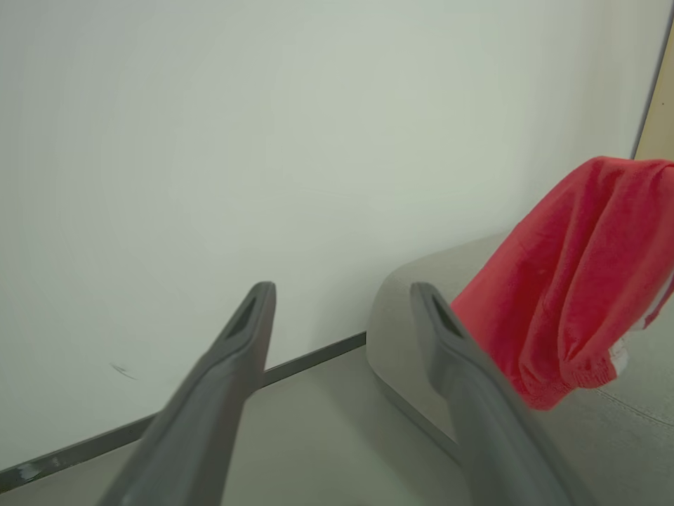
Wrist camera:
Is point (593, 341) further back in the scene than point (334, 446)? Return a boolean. false
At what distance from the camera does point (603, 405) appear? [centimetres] about 38.6cm
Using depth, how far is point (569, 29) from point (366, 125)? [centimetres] about 79.4cm
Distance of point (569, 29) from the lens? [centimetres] about 101.4cm
